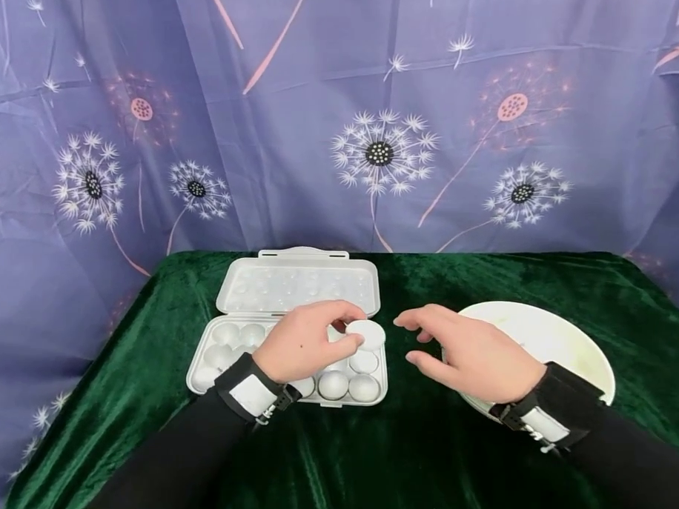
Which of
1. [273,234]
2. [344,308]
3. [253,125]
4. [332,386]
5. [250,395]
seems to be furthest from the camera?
[273,234]

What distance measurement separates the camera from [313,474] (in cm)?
44.9

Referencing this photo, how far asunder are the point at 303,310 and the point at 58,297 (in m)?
0.353

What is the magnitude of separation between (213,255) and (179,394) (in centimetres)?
36.8

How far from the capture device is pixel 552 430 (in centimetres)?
33.2

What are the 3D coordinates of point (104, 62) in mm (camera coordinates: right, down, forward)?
(-378, -344, 535)

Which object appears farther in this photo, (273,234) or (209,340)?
(273,234)

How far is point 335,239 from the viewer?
0.766 meters

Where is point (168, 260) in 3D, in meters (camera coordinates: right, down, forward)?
(-0.397, 0.015, 0.781)

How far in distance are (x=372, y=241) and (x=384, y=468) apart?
459mm

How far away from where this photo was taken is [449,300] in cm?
68.5

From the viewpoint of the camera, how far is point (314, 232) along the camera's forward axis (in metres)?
0.753

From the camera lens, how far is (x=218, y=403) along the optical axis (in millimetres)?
344

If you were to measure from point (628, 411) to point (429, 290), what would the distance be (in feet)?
1.068

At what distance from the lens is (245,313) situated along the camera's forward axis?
0.622 metres

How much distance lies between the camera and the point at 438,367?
15.41 inches

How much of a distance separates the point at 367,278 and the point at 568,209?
0.386 m

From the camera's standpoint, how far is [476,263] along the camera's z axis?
76.3 centimetres

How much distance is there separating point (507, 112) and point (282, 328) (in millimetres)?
488

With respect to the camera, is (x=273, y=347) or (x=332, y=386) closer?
(x=273, y=347)

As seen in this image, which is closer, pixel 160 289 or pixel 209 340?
pixel 209 340

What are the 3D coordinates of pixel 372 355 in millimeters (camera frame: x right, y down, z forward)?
(51, 177, 563)

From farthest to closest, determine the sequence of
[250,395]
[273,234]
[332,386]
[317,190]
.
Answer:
1. [273,234]
2. [317,190]
3. [332,386]
4. [250,395]
